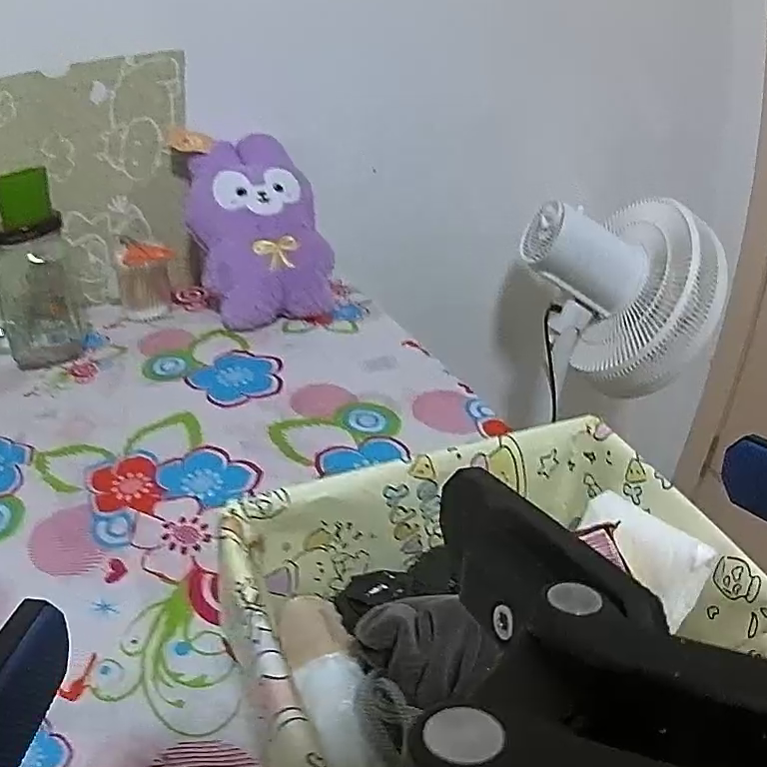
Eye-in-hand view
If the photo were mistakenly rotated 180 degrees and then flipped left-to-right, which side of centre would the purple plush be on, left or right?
left

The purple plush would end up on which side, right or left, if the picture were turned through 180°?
right

